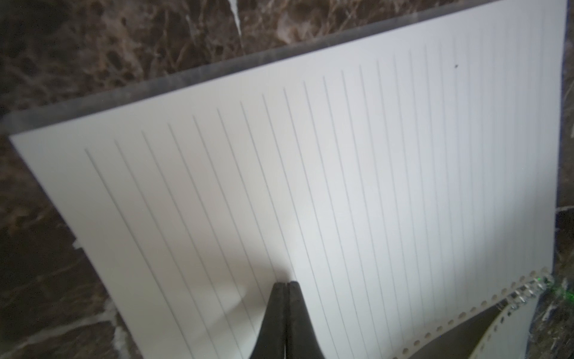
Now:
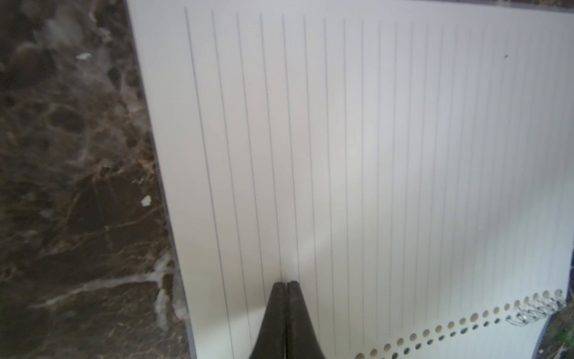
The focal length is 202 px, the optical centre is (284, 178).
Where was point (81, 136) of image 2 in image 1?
out of view
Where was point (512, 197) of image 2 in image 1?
[487, 173]
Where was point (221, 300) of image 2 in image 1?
[183, 327]
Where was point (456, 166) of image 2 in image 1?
[422, 151]
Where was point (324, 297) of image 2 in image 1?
hidden
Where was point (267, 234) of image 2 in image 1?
[220, 254]
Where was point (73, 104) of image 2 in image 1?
out of view
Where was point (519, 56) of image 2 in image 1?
[483, 17]
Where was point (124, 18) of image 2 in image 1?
moved
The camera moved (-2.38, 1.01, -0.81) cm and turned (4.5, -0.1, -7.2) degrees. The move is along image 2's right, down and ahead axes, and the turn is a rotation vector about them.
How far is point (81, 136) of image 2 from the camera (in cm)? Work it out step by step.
In image 1: out of view, so can't triangulate
Depth by eye ≈ 7.4 cm
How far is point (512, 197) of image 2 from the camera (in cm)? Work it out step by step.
In image 1: (487, 173)
Lens distortion: small
Without the rotation = (487, 173) rotated by (-4.5, 0.1, 7.2) degrees = (487, 215)
Shift in x = 487 - 512 = -25 px
Pixels from centre = 487 - 284 = 203 px
Depth = (focal length · move right - pixels from centre · move ahead) / shift = (202 · (-2.38) - 203 · (-0.81)) / (-25) = (-480.76 - (-164.43)) / (-25) = -316.33 / (-25) = 12.7 cm
